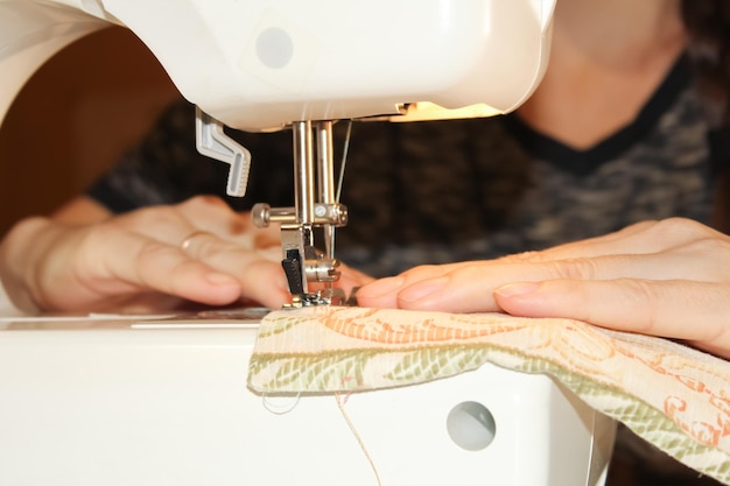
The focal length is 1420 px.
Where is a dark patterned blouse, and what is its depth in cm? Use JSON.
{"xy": [453, 178], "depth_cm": 80.4}
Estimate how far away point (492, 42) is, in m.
0.436
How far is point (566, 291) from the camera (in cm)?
44.2
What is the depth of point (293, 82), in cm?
45.4
